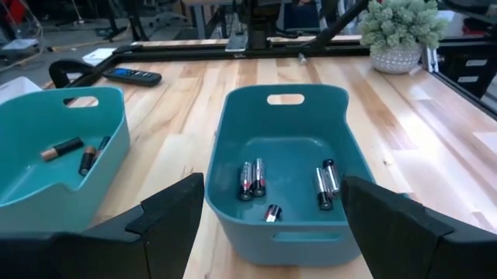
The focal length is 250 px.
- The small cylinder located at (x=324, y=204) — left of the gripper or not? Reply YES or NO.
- NO
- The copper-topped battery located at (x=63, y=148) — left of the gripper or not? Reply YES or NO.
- YES
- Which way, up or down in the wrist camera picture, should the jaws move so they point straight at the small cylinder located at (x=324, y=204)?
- Down
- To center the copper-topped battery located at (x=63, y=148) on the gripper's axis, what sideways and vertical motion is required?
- 26.8 centimeters left; 6.9 centimeters down
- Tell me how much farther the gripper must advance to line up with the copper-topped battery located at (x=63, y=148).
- About 22.0 centimeters
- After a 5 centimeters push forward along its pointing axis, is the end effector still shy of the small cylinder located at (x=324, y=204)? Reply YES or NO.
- YES
